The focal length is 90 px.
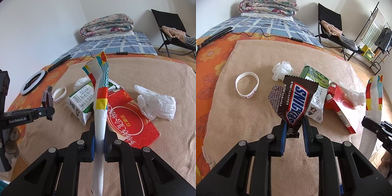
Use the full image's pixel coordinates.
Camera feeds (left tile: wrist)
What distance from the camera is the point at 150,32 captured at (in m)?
1.10

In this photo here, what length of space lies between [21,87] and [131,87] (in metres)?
0.83

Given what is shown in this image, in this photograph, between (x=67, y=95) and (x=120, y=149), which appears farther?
(x=67, y=95)

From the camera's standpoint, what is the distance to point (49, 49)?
31.73 inches

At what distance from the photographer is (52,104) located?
0.643 feet

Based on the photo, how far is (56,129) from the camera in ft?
0.76

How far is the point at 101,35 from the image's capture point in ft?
3.42

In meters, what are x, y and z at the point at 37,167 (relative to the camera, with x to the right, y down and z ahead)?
(-0.044, 0.050, 0.042)

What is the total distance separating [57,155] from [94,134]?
0.133 feet

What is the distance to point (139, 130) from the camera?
15.2 centimetres

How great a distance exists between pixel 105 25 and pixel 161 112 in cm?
124.5

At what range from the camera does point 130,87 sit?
27.0 centimetres

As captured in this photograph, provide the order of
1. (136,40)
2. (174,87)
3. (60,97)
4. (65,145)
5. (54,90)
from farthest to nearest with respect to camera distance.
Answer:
(136,40) → (54,90) → (60,97) → (174,87) → (65,145)

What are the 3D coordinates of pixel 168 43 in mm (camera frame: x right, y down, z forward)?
(757, -597, 653)

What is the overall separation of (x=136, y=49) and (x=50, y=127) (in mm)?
675

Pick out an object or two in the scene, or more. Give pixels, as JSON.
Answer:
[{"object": "colourful paper bag", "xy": [101, 93]}]

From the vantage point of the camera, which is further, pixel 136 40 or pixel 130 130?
pixel 136 40

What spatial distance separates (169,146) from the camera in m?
0.13
